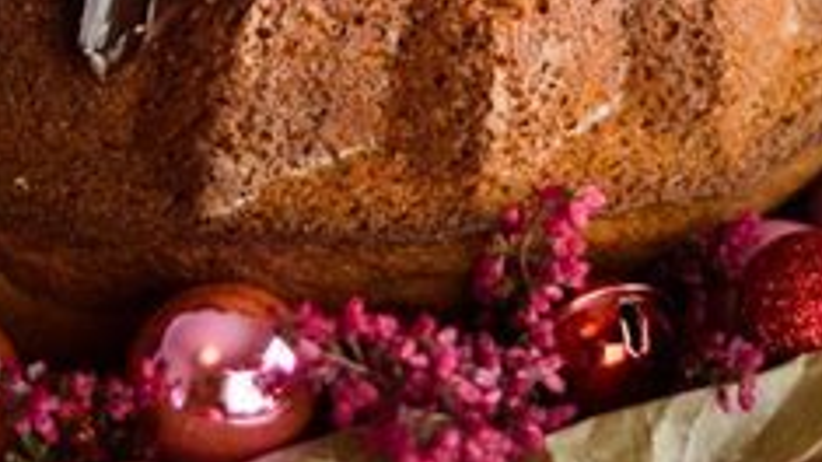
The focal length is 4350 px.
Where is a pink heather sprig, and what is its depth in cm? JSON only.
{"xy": [431, 390], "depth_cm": 68.9}
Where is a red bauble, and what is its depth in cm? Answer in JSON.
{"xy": [222, 376], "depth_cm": 68.9}
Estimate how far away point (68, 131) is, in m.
0.709
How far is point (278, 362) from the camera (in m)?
0.692
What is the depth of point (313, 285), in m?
0.718
